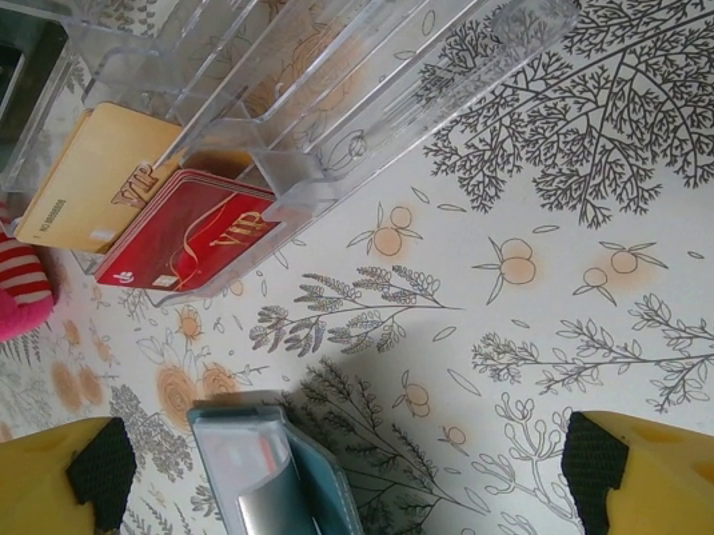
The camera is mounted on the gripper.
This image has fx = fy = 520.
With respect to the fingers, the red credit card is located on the left.
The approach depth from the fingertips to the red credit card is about 11.0 cm.
